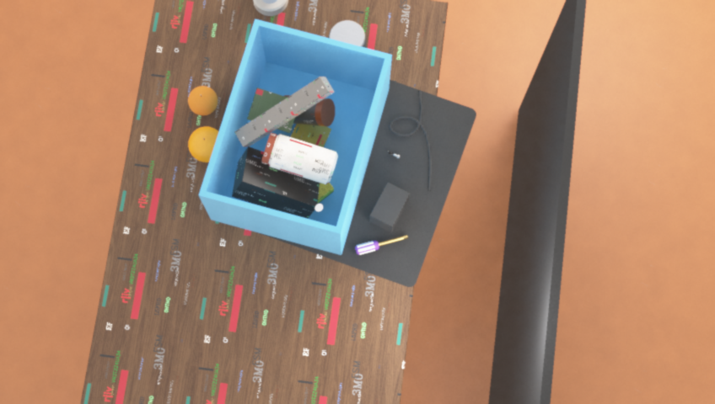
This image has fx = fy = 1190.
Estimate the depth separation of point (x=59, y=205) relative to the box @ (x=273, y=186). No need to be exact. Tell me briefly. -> Just about 0.9 m.
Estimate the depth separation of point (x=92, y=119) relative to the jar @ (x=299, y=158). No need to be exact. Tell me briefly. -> Just about 1.0 m.
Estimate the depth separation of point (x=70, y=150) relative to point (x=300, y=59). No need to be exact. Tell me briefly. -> Just about 0.8 m.
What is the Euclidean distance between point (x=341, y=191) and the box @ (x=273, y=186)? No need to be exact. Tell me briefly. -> Around 0.2 m.
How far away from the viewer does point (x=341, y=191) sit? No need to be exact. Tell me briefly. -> Somewhere near 2.6 m.
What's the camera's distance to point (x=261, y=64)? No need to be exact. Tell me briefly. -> Estimated at 2.7 m.
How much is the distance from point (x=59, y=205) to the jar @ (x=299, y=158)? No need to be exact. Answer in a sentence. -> They're about 1.2 m apart.
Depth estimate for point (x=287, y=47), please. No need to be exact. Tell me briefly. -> Roughly 2.6 m from the viewpoint.
